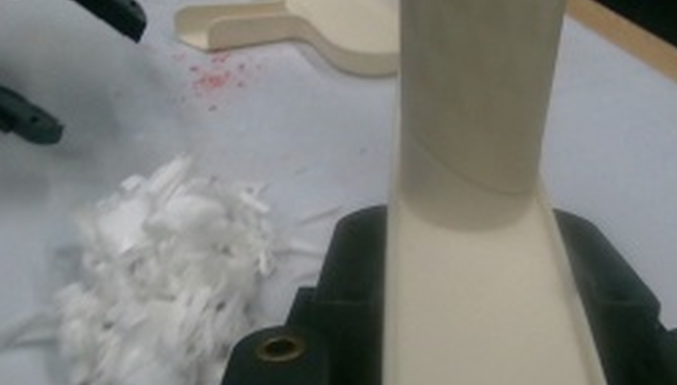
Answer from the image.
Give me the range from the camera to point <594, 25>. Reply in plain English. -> The depth is 537mm.
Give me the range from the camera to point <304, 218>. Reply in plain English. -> The depth is 297mm.
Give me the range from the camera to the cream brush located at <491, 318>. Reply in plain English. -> The depth is 79mm.
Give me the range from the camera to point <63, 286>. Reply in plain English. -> The depth is 261mm.
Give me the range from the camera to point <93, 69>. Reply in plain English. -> The depth is 401mm.
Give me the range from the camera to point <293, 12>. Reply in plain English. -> The depth is 479mm.
